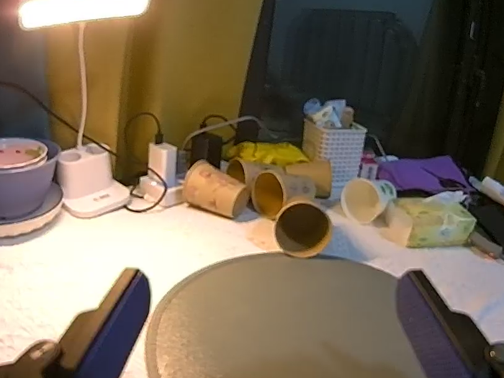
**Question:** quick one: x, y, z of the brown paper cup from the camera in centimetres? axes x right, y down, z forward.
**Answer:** (4.2, 6.4, 48.7)

